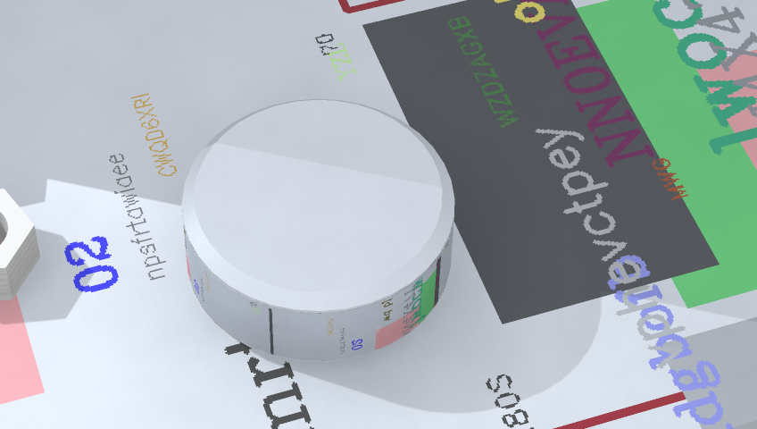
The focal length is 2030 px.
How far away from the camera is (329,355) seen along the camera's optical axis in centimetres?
62.6

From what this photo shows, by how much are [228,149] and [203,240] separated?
0.036 meters

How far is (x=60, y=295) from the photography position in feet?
2.126

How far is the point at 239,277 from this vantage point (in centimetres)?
61.2

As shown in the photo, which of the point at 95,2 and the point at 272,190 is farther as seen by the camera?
the point at 95,2

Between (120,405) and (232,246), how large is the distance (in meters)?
0.060

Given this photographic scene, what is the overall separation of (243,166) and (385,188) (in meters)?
0.045

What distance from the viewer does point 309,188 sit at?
63.2cm

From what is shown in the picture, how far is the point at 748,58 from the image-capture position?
2.355 ft

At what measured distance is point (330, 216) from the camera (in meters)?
0.625

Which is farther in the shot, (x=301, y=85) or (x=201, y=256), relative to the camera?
(x=301, y=85)

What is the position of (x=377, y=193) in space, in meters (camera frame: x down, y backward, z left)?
(-0.007, -0.631, 0.000)

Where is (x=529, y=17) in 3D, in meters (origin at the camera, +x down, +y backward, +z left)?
(-0.070, -0.729, -0.054)

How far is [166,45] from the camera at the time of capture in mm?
717

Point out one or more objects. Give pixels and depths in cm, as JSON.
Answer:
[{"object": "can", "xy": [318, 230], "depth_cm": 62.2}]

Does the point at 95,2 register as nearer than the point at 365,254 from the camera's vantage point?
No

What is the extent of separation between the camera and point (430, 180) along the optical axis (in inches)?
25.00

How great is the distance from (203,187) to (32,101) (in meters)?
0.098
